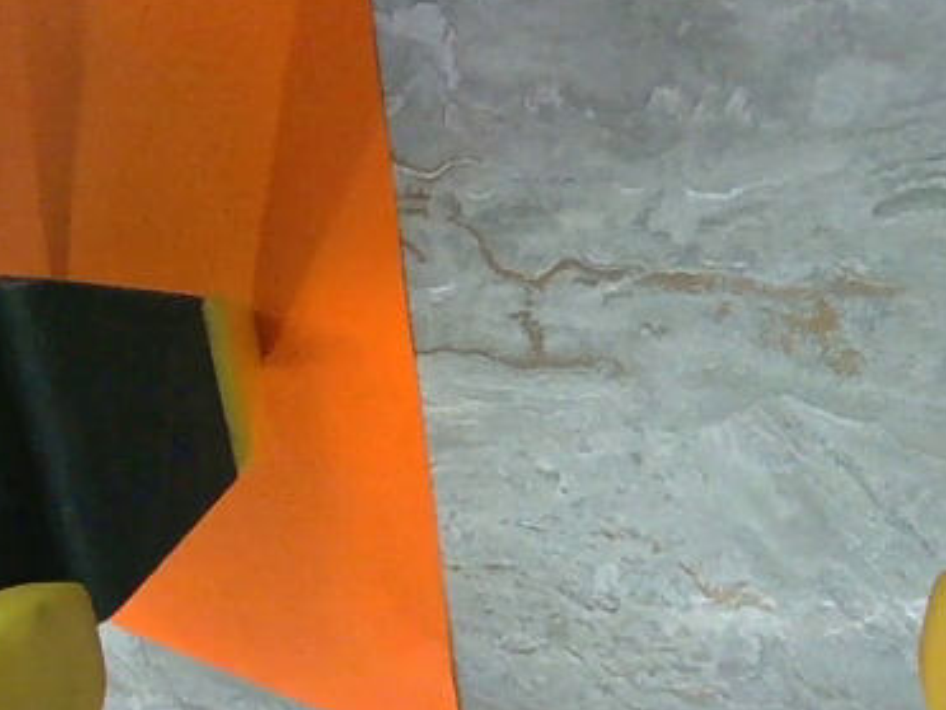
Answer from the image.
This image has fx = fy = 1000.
Expressed in the hand's own frame, the displacement to the orange paper at pixel x=151, y=64 is 82 millimetres to the left, 13 millimetres up and 157 millimetres forward.
